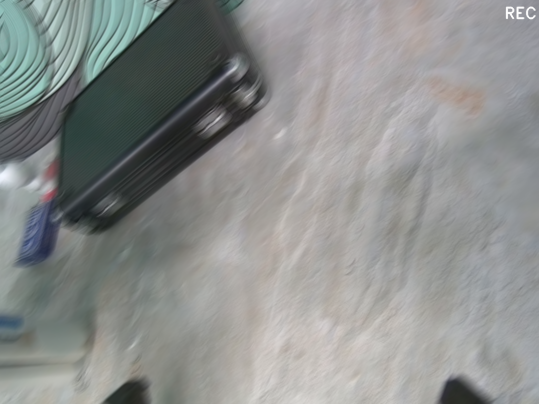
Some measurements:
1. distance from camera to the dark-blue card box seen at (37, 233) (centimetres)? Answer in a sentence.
I'd estimate 47.3 cm.
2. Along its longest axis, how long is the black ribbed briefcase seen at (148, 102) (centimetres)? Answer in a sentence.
I'd say 28.8 cm.
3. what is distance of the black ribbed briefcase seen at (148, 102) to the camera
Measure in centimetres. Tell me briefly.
Somewhere near 35.9 cm.
